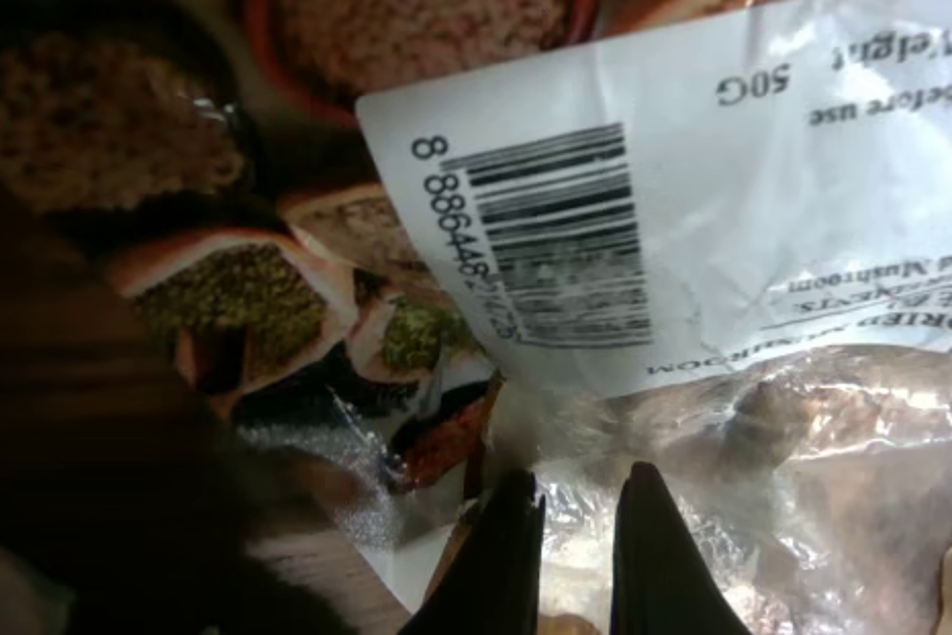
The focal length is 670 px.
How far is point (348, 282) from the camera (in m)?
0.064
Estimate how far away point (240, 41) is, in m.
0.049
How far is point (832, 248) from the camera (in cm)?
6.9
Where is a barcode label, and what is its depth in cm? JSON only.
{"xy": [548, 184], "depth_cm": 5.8}
